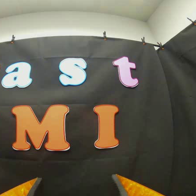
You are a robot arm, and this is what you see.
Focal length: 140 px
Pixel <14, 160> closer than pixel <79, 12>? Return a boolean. True
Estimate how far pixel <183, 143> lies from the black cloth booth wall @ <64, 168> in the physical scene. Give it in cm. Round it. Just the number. 89
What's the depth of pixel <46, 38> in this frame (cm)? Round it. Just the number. 108
